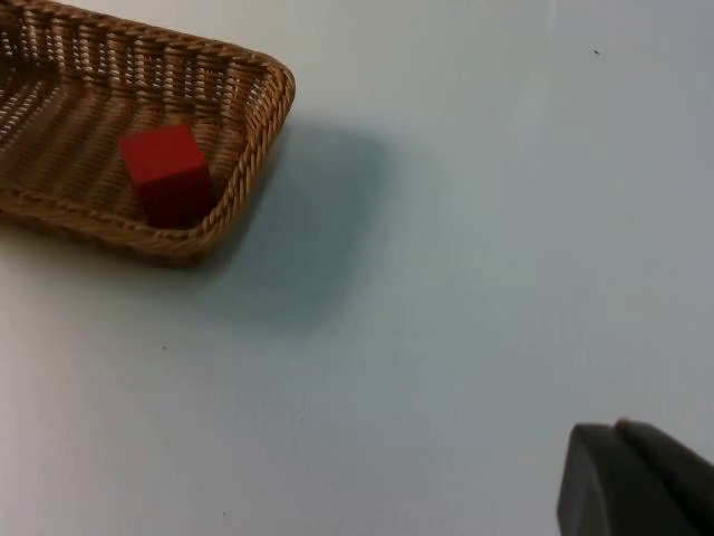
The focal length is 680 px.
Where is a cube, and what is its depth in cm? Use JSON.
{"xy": [167, 166], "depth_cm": 47.8}
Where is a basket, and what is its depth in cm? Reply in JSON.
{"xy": [87, 78], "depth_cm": 58.7}
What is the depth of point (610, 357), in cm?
44.2
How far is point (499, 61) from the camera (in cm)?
64.2
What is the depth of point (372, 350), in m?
0.45
